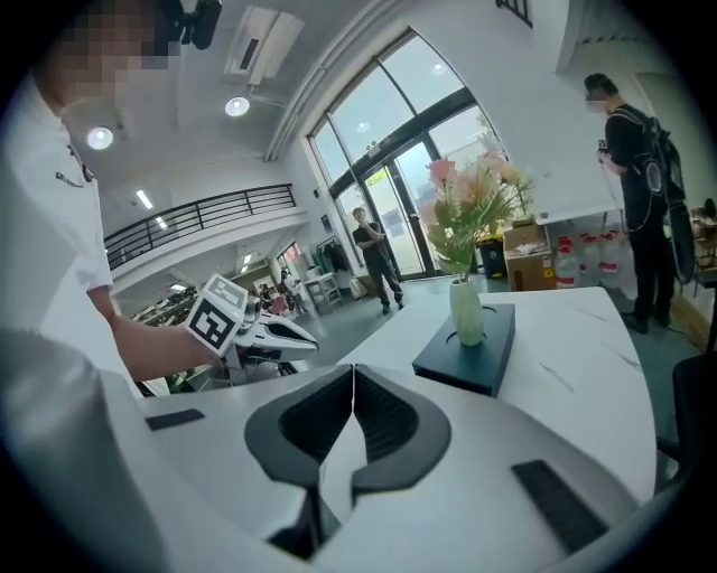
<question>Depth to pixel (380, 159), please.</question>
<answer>about 9.1ft</answer>
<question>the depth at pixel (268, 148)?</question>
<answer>about 12.2ft</answer>
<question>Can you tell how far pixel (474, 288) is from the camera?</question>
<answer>about 0.8ft</answer>
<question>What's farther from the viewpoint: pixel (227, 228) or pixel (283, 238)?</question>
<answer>pixel (283, 238)</answer>
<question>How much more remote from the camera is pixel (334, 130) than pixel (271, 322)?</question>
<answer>about 9.2ft</answer>
